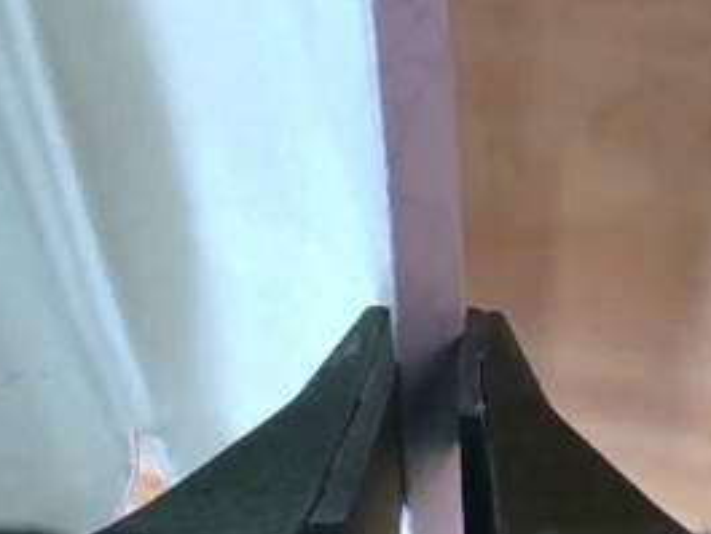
1. Tell me if the spot at 159,328 is beyond 310 mm from the camera.
no
2. Need depth of the spot at 575,148 from the camera.
approximately 177 mm
3. Which is nearer in depth, the spot at 304,57 or the spot at 706,336?
the spot at 304,57
4. Give the depth of the spot at 481,256 relative to the camera.
approximately 199 mm
5. Please tell me the depth of the spot at 76,374 as seen from the camera.
approximately 190 mm
